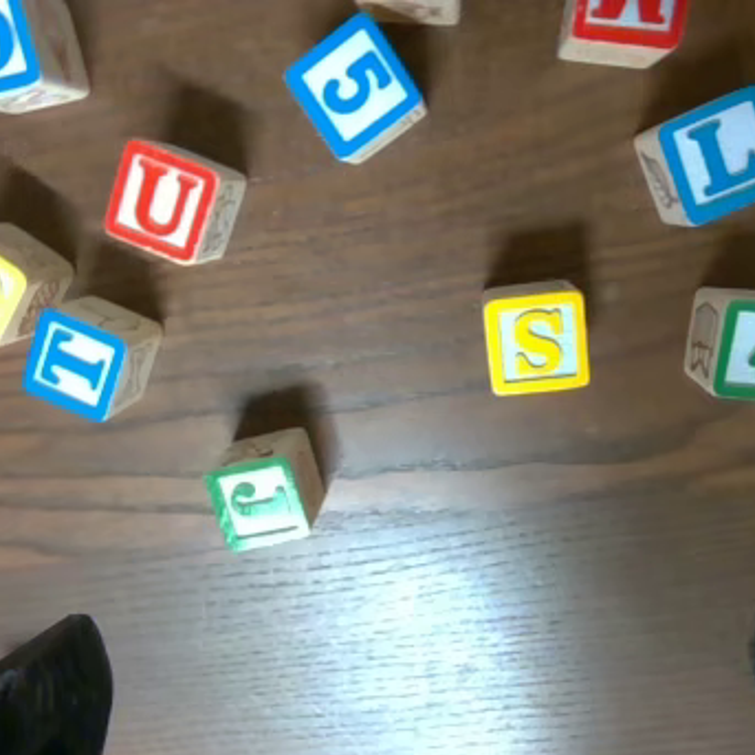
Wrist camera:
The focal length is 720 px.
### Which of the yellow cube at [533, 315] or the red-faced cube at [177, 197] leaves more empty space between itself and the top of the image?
The yellow cube.

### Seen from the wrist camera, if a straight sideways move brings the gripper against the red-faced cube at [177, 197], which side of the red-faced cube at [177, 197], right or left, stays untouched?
Left.

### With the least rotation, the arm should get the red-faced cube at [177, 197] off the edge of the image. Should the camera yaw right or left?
Right.

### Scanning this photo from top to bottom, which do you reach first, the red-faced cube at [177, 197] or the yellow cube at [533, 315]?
The red-faced cube.

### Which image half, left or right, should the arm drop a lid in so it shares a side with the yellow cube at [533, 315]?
Right.

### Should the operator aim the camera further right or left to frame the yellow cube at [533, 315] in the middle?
Right.

